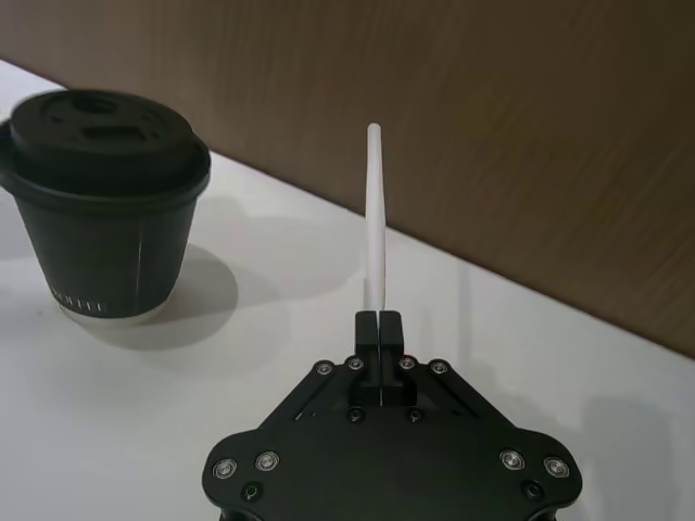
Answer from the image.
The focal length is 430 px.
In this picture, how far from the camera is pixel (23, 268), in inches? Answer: around 9.8 inches
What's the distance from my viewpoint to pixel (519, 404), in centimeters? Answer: around 29.9 centimeters
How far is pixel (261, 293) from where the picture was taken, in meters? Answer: around 0.295 meters
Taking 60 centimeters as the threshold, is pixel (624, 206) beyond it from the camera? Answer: no
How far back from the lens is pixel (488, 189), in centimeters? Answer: around 34.7 centimeters
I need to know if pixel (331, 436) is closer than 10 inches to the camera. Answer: yes
